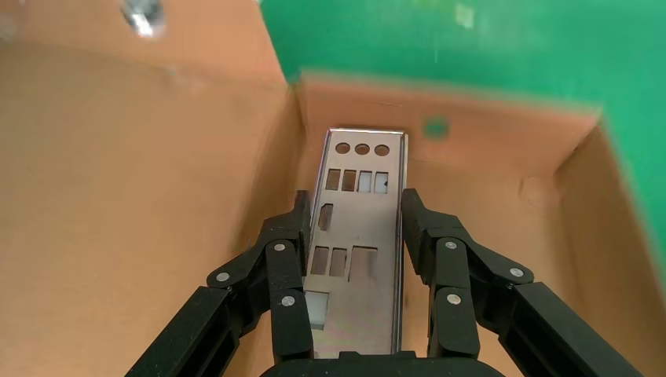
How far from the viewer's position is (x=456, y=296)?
94 millimetres

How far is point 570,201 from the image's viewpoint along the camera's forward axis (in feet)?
0.72

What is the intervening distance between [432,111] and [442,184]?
0.178 ft

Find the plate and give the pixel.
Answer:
[358, 236]

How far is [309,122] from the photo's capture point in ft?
0.78

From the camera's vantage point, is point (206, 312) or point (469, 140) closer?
point (206, 312)

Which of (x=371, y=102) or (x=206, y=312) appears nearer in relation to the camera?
(x=206, y=312)

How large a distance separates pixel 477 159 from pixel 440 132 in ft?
0.12

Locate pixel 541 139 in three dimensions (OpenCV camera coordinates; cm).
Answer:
(13.1, -3.4, 21.4)

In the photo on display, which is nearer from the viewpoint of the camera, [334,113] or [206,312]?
[206,312]

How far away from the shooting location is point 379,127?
0.23 metres

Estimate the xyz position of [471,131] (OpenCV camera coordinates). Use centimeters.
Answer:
(8.8, -3.9, 21.8)

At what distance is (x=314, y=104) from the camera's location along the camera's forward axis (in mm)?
224

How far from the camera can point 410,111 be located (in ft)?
0.70

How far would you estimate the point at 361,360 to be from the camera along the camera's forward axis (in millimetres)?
73

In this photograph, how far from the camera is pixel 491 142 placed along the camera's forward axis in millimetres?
223

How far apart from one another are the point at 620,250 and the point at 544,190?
0.212 feet

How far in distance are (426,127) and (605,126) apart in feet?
0.33
